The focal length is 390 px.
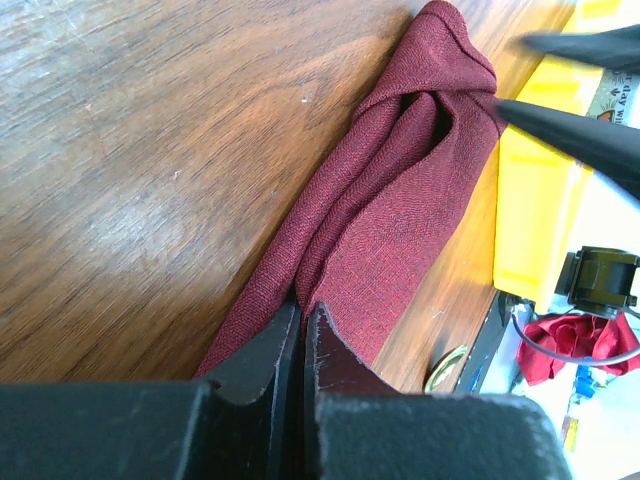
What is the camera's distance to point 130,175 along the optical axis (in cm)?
9.4

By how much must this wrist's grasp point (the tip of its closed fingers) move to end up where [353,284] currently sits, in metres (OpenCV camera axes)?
(0.019, -0.008, 0.009)

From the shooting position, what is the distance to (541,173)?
338 millimetres

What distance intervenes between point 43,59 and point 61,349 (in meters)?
0.06

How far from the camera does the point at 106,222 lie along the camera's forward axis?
92 mm

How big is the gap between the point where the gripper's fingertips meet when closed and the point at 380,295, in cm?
4.2

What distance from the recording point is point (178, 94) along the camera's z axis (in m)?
0.10

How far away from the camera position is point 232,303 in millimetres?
131

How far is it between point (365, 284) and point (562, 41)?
0.11 meters

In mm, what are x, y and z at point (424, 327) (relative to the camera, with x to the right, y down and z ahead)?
(75, 65, 299)

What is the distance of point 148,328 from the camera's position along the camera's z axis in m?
0.11

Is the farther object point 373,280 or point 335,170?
point 373,280

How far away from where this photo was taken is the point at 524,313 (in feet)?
2.37

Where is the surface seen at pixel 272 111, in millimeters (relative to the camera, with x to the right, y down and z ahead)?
(-17, -43, 126)

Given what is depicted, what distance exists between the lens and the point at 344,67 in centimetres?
15.0

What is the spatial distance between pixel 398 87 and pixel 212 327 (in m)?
0.12

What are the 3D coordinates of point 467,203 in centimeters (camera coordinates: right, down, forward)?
(7.1, -2.0, 19.5)

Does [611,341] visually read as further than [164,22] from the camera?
Yes

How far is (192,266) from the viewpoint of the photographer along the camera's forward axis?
11.4cm

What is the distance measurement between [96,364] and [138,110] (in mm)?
64

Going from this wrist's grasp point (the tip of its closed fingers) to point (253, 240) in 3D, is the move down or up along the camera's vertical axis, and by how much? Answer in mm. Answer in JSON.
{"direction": "up", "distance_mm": 25}

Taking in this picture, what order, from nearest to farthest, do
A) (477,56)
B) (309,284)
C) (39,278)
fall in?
(39,278)
(309,284)
(477,56)

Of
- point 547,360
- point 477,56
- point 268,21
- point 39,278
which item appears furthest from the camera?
point 547,360

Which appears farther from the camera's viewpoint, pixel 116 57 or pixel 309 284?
pixel 309 284

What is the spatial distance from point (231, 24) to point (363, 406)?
4.27 inches

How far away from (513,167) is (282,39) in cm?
29.8

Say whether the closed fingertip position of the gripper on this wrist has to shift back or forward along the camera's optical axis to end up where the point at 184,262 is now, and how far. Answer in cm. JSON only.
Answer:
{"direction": "back", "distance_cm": 3.6}
